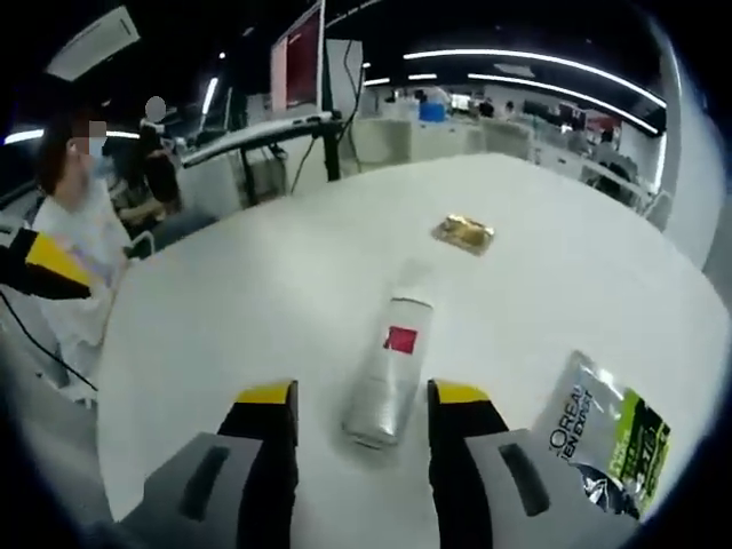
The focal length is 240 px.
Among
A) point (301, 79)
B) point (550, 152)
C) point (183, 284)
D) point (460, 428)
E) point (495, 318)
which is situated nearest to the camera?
point (460, 428)

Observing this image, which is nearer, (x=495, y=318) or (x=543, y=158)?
(x=495, y=318)

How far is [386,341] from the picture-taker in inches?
4.70

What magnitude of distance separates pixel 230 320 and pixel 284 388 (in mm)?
106

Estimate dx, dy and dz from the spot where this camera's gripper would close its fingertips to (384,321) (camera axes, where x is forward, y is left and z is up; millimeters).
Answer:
(4, -1, 30)

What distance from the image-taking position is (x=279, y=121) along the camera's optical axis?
1.198 feet

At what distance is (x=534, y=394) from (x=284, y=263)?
0.777 feet

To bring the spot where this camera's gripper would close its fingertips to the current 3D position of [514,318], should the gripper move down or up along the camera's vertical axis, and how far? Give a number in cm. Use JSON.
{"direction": "up", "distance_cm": 2.3}

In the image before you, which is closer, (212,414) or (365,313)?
(212,414)

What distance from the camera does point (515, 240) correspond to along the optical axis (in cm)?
24.3

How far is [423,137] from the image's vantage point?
229.9 centimetres

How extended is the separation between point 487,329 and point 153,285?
14.05 inches

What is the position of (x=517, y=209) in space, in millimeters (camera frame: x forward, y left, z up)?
(316, -245, 104)

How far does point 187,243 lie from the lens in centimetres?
30.3

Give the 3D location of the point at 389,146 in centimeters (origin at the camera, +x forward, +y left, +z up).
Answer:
(279.1, -35.1, 164.9)

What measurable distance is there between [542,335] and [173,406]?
26.7cm

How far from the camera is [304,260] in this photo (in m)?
0.236

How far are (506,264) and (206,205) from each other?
5.515 feet

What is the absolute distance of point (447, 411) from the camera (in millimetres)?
74

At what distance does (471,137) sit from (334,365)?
237.7 cm

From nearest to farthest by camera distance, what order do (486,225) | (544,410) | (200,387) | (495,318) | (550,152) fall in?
1. (544,410)
2. (200,387)
3. (495,318)
4. (486,225)
5. (550,152)

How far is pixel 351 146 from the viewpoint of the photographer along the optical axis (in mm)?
3404

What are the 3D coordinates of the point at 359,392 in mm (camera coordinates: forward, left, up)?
(102, 1, -54)

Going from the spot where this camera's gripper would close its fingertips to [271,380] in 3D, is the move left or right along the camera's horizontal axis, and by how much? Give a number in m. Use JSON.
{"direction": "left", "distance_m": 0.067}

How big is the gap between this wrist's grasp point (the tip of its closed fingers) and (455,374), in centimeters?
4.5

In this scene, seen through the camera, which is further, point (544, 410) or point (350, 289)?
point (350, 289)

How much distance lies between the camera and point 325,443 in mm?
102
